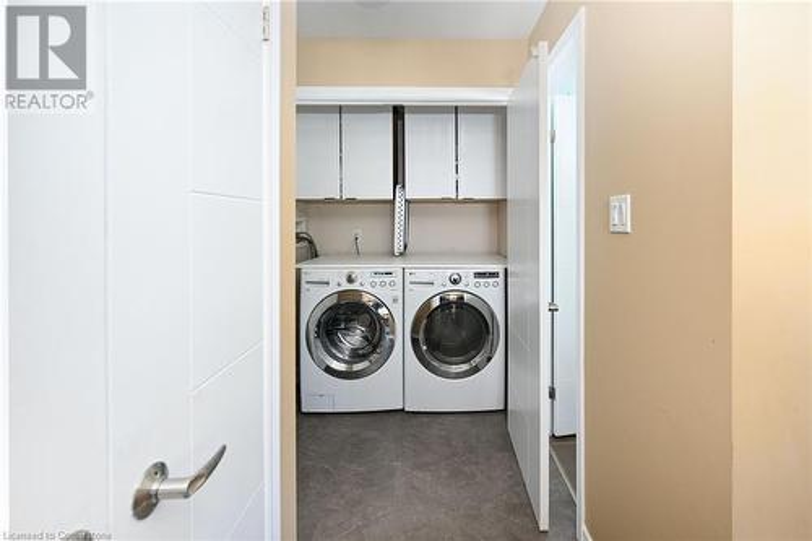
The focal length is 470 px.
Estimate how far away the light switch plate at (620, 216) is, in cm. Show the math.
Edges: (620, 194), (620, 233)
True span ≈ 12.0 cm
Span in pixels = 233 − 194 = 39 px
Distance from the camera = focal length × true span / span in pixels = 470 × 12.0 / 39 = 144.6 cm
